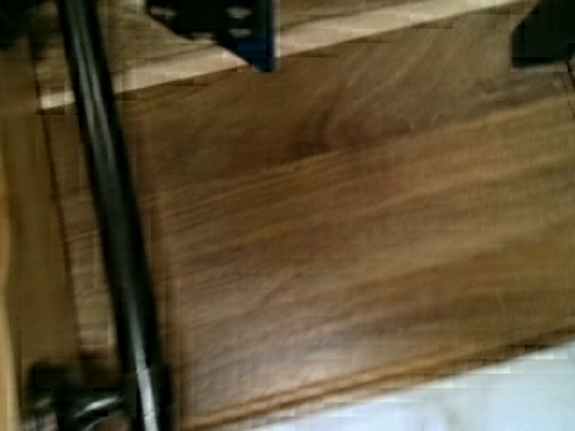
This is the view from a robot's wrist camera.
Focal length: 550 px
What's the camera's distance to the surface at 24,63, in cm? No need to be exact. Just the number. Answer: 35
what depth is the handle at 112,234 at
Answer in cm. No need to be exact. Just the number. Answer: 28
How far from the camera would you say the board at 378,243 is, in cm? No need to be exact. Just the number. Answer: 35
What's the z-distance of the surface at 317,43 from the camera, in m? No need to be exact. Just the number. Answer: 0.38
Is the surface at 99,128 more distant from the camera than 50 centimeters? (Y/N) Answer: N
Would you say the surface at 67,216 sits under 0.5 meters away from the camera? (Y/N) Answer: Y
